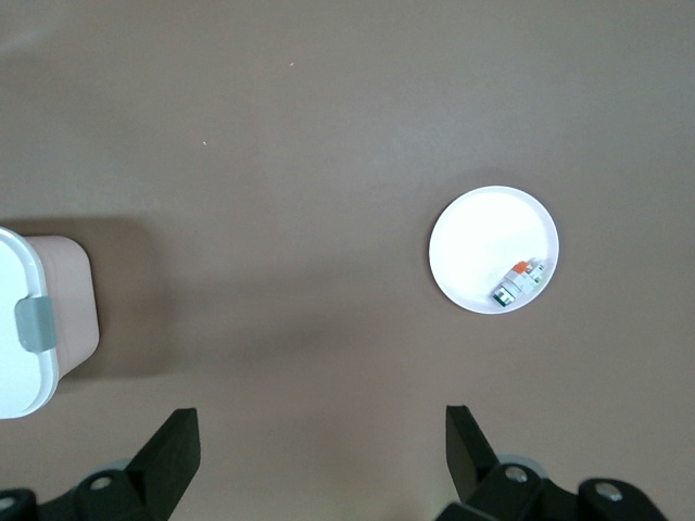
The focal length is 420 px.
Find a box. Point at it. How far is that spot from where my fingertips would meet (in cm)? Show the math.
Where the fingertips would meet: at (322, 415), depth ~ 16.4 cm
Box: at (28, 327), depth ~ 48.7 cm
Ahead = object depth - fingertip depth = 48.7 - 16.4 = 32.3 cm
Right of the fingertips ~ -36.5 cm
Down from the fingertips ~ 1.6 cm
Total distance = sqrt(ahead**2 + right**2 + down**2) = sqrt(32.3**2 + (-36.5)**2 + 1.6**2) = 48.8 cm
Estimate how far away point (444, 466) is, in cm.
67.1
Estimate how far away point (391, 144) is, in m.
0.601
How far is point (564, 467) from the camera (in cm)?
66.6
